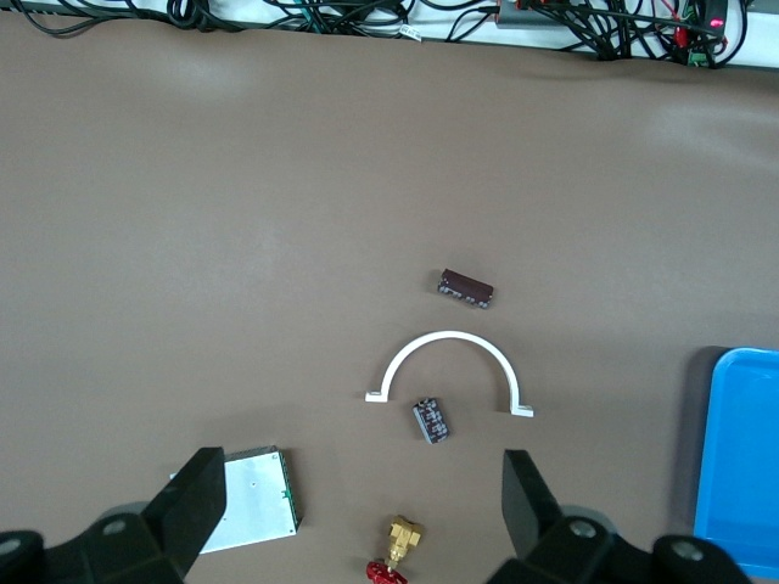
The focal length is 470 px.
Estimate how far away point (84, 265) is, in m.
0.579
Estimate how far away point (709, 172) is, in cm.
57.7
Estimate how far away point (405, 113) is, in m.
0.579
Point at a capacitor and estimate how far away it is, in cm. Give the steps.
Position in the image: (465, 288)
Opposite edges: (441, 280), (492, 299)
Apparent size = √((492 − 441)² + (299 − 280)²) = 54 px
Actual size ≈ 6.4 cm
Depth = focal length × actual size / apparent size = 470 × 6.4 / 54 = 55.7 cm
